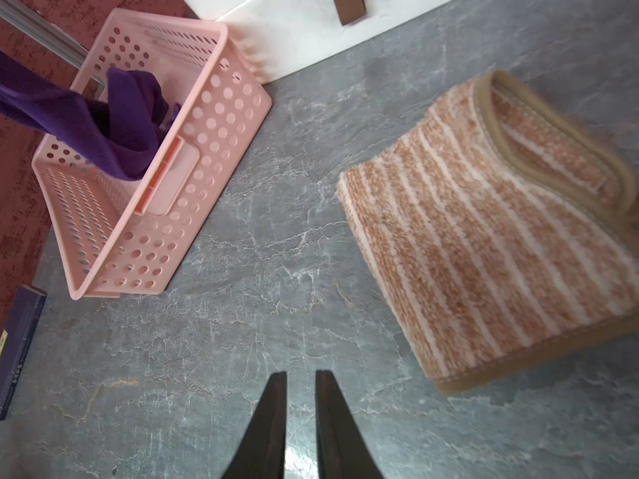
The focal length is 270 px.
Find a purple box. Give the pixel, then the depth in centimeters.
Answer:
(15,348), 41.6 centimeters

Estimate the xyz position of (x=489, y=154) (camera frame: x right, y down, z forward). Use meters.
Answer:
(0.091, -0.043, 0.154)

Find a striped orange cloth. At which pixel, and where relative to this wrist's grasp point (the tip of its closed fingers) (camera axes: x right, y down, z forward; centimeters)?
(491, 232), offset (10.0, -5.3, 5.9)

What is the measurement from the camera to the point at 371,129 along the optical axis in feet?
0.740

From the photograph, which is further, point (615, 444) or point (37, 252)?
point (37, 252)

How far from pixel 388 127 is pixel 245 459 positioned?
8.53 inches

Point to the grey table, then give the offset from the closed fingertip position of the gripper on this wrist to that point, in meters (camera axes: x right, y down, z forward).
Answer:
[250, 310], offset (-0.054, 0.009, 0.139)

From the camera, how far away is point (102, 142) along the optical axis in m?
0.282

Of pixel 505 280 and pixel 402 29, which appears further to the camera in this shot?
pixel 402 29

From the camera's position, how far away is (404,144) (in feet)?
0.600

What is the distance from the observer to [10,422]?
15.10 inches

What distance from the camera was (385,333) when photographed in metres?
0.184

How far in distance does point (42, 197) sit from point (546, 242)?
80.6 cm

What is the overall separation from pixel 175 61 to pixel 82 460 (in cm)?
50.7

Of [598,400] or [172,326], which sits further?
[172,326]

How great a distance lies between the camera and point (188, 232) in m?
0.280

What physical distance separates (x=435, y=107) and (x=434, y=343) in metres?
0.126

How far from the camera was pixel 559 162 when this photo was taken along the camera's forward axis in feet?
0.489

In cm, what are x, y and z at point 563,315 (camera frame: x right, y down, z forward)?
(11.4, 3.3, 13.8)

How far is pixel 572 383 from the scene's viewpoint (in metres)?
0.143
